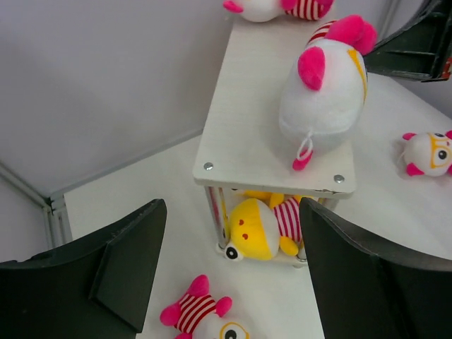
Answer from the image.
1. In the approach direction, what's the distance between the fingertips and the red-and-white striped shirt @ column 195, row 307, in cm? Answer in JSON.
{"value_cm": 5.2}
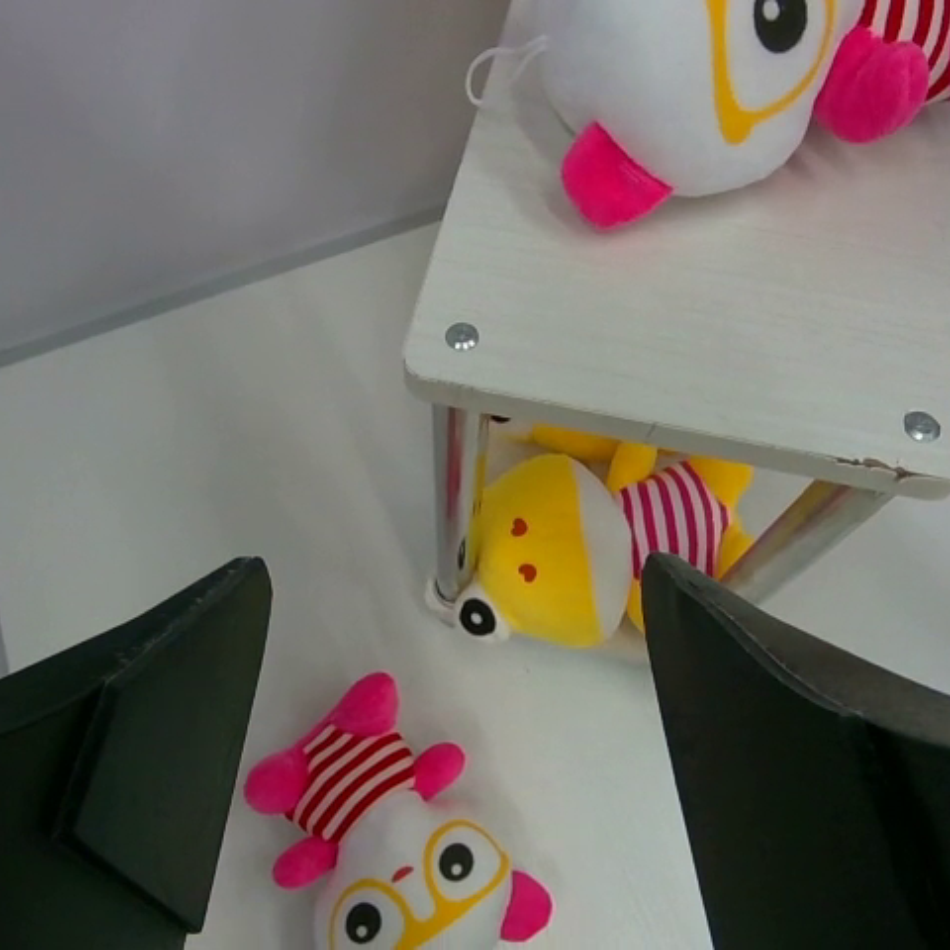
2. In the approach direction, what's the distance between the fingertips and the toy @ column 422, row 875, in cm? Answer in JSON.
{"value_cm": 2.5}
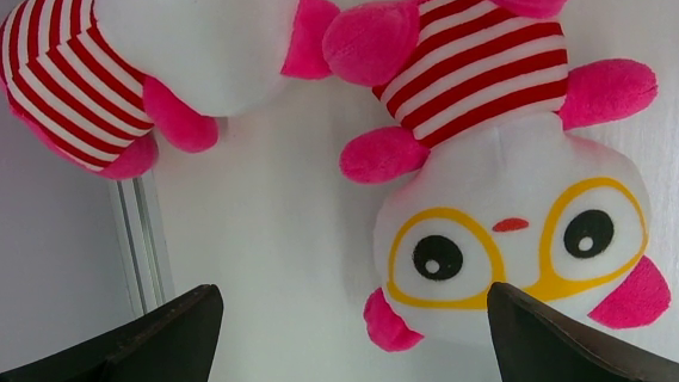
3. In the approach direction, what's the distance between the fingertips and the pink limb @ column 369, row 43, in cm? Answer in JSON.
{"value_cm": 9.7}
